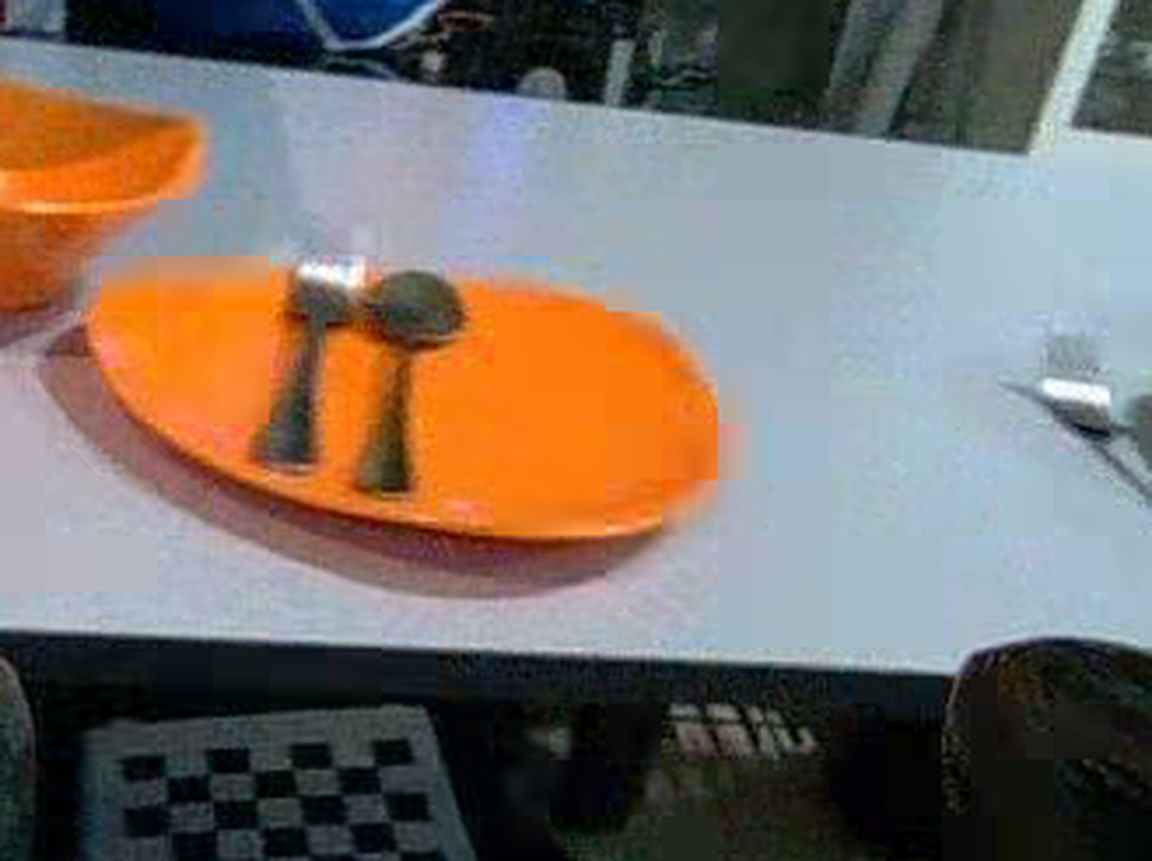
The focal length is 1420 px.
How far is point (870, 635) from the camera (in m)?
0.41
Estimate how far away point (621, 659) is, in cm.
38.6
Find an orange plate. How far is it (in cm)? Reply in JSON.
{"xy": [618, 400], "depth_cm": 50.9}
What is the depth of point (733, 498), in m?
0.47
